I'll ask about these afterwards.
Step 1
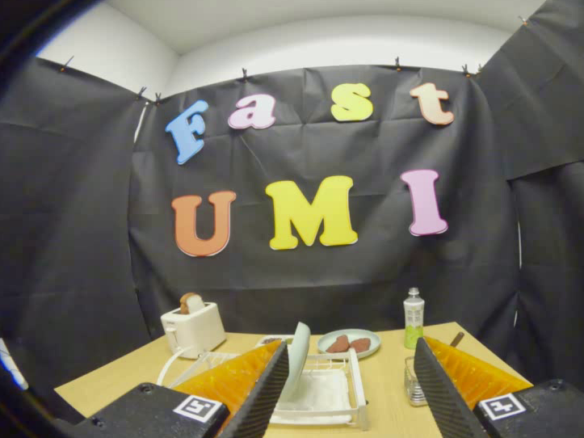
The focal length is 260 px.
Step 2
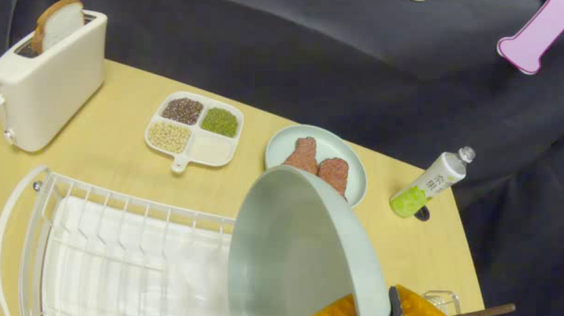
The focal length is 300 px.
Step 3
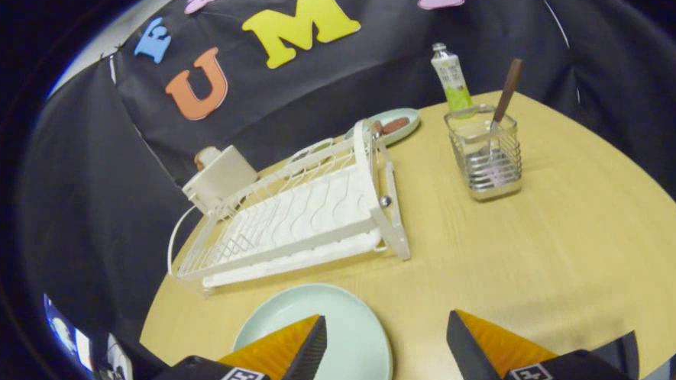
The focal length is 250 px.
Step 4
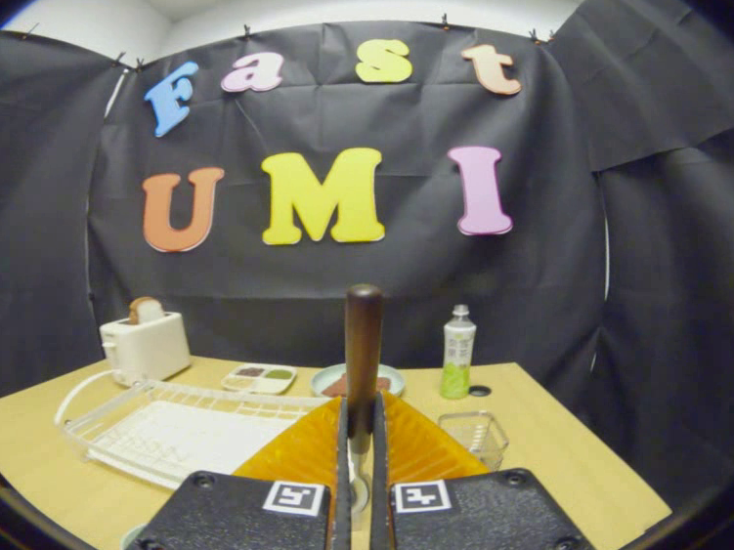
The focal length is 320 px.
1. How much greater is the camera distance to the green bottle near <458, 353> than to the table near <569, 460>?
10.8 in.
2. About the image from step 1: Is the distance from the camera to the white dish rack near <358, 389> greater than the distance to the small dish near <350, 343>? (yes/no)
No.
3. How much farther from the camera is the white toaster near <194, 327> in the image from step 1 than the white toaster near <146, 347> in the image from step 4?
5.9 in.
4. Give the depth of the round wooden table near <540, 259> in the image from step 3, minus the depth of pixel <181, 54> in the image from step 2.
-17.7 in.
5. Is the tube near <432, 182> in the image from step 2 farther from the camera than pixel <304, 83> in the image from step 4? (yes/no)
No.
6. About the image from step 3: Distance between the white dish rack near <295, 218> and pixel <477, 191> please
12.3 in.
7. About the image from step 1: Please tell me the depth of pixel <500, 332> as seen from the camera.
29.8 in.
